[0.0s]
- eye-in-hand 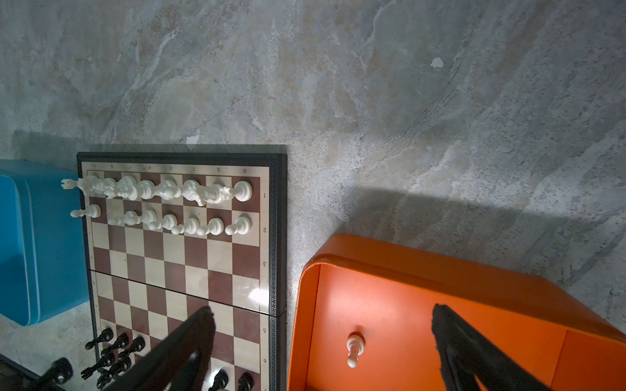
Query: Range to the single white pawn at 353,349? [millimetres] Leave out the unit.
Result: 191
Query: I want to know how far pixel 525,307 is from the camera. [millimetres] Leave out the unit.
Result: 119
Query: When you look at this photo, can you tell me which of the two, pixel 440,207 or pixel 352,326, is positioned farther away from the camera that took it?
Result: pixel 352,326
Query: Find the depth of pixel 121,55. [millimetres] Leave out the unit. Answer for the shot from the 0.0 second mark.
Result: 263
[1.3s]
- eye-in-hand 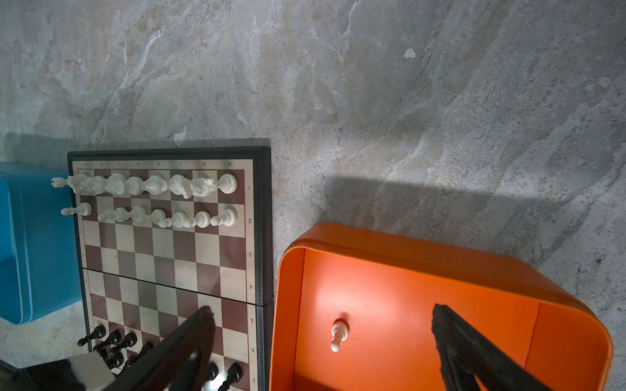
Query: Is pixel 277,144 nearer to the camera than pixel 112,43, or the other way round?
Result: pixel 277,144
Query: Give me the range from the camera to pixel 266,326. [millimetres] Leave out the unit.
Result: 220
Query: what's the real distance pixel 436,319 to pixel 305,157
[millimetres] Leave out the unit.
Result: 153
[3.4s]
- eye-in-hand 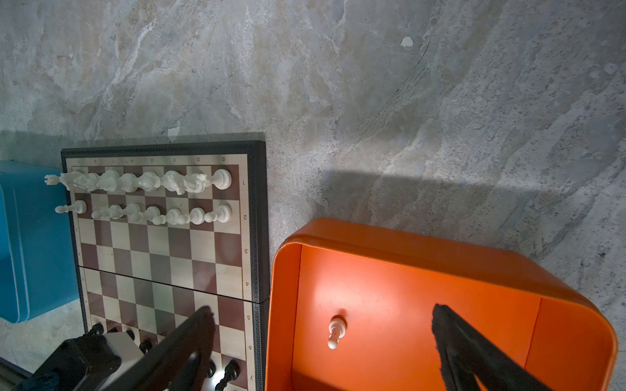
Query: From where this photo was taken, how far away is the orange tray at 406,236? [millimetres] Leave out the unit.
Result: 168
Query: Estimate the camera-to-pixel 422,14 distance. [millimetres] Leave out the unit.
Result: 161
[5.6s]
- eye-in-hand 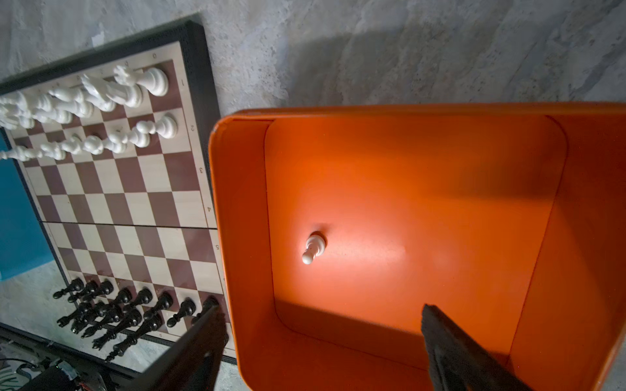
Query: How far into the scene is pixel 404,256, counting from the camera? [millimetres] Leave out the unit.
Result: 157
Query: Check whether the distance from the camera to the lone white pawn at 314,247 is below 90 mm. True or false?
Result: false
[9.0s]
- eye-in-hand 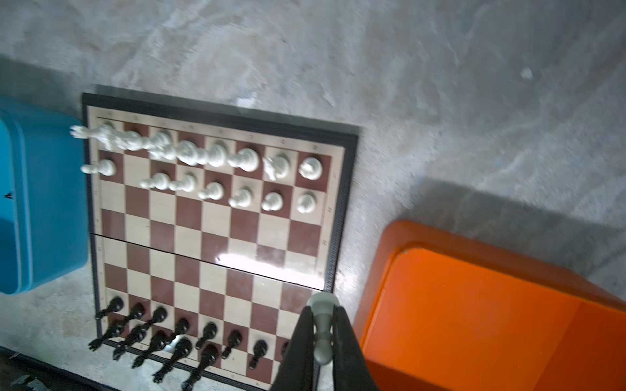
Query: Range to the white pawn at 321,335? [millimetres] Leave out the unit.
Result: 86
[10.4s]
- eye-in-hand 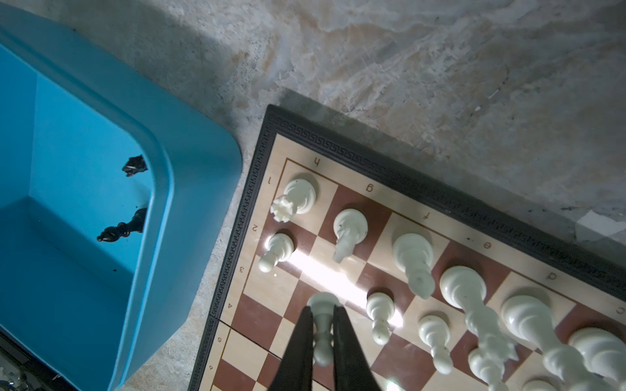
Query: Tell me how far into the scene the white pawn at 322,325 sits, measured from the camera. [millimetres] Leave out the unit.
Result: 89
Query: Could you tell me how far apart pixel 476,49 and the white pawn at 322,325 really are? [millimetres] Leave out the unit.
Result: 136
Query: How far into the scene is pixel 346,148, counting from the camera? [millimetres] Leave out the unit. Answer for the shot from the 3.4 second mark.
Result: 188
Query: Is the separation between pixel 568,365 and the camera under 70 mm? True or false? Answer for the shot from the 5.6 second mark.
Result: false
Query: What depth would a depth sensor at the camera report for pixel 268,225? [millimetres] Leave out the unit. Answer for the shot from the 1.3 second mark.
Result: 217
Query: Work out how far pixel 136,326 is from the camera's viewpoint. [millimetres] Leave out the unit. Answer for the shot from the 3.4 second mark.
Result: 271
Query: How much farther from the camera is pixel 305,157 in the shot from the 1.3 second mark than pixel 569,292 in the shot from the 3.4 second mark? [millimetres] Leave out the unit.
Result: 97
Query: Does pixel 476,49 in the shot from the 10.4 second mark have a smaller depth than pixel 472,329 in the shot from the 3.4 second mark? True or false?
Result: false
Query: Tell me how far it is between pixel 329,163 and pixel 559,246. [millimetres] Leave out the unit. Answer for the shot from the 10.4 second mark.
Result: 113
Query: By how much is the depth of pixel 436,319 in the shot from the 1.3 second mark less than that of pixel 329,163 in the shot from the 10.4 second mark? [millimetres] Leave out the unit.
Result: 27
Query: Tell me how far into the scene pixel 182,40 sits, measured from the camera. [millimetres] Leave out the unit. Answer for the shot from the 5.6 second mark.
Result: 155
